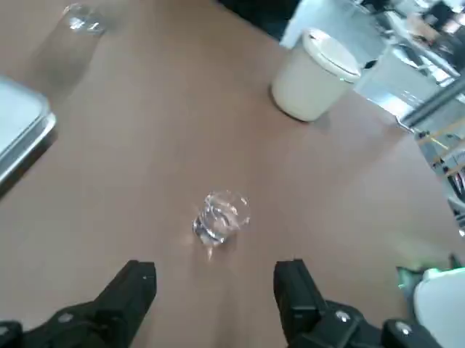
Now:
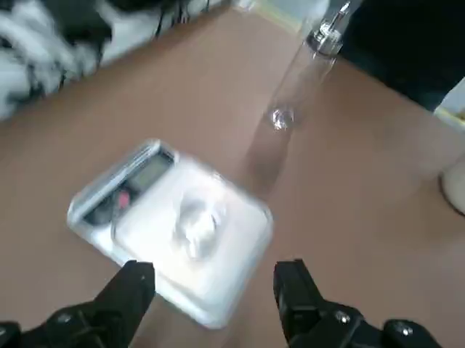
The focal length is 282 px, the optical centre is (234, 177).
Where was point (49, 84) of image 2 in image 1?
out of view
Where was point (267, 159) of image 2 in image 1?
[64, 62]
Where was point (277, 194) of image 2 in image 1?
[76, 96]
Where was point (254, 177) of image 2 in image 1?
[44, 78]
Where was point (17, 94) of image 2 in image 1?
out of view
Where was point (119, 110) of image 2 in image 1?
out of view
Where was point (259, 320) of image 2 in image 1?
[39, 217]
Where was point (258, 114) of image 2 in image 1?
[55, 15]
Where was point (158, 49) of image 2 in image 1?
out of view
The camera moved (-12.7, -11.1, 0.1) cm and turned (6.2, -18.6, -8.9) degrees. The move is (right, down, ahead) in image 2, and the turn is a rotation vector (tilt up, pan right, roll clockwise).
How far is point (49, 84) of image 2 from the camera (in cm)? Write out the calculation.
Match in image 1: out of view, so can't triangulate
Estimated depth ≈ 40.6 cm
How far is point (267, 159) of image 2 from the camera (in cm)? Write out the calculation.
Match in image 1: (64, 62)
Lens distortion: small
With the camera's turn undone = (64, 62) rotated by (-6.2, 18.6, 8.9) degrees = (189, 92)
Disparity in x = 189 - 267 = -78 px
Pixels from centre = 189 - 234 = -45 px
Depth = (focal length · move right - pixels from centre · move ahead) / disparity = (282 · (-12.7) - (-45) · 0.1) / (-78) = (-3581.4 - (-4.5)) / (-78) = -3576.9 / (-78) = 45.9 cm
